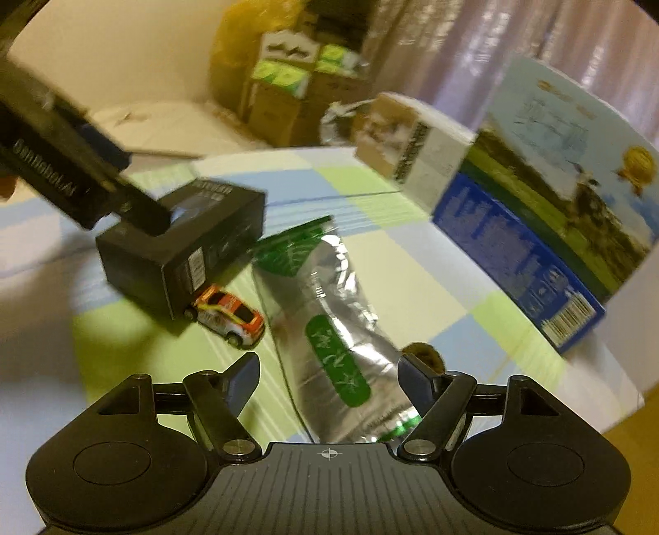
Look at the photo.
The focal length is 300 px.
Distance (the toy car located at 228,315, the foil pouch located at 333,329) - 7.1cm
measured depth of the toy car located at 228,315 - 20.0cm
depth reading for the foil pouch located at 333,329 - 19.0cm
depth to the point at 538,390 - 7.2cm
depth at the point at 282,428 - 17.6cm
dist the point at 510,337 to the point at 343,291 - 22.5cm
far object the point at 257,52 vs the point at 129,240 - the point at 257,52
farther object (the point at 510,337 | the point at 273,312) - the point at 510,337
